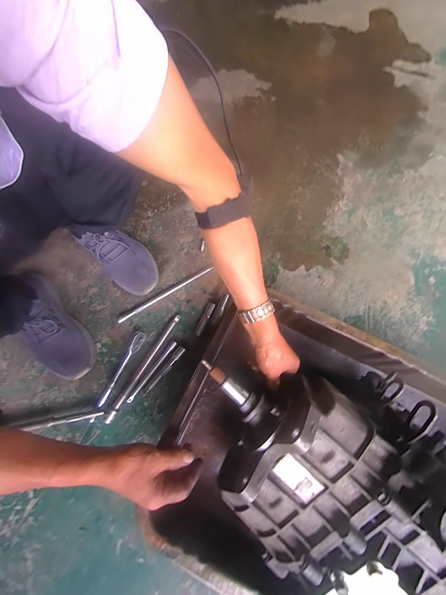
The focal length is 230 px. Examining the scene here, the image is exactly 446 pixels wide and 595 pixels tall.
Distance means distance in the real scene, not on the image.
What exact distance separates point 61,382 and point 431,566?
639 millimetres

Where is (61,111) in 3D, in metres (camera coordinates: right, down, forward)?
(-0.107, -0.123, 0.150)

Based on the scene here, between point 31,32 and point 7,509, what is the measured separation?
675 millimetres

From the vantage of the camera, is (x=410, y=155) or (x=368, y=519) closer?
(x=368, y=519)

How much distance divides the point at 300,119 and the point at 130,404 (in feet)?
3.014

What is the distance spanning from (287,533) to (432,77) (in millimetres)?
1292

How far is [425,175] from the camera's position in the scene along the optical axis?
641 mm

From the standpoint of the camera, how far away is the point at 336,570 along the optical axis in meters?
0.274

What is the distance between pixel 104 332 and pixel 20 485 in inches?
11.25

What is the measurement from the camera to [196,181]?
0.229 m

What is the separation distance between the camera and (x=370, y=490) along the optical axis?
27.1 cm

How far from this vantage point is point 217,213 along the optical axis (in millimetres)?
253

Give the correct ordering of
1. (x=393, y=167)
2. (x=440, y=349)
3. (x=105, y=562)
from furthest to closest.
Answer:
1. (x=393, y=167)
2. (x=440, y=349)
3. (x=105, y=562)

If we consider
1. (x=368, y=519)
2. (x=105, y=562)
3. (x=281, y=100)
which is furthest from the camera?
(x=281, y=100)

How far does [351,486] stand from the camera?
0.278m

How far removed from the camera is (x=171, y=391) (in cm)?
48.9

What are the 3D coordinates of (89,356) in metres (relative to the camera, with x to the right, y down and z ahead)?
(-0.278, 0.123, 0.473)

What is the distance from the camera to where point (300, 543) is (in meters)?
0.293

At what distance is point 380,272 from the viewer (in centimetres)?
56.7

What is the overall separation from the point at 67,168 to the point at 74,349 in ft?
1.368

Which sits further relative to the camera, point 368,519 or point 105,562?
point 105,562

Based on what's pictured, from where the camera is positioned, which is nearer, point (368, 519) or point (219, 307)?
point (368, 519)

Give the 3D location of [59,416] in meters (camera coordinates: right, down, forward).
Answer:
(-0.322, 0.235, 0.448)
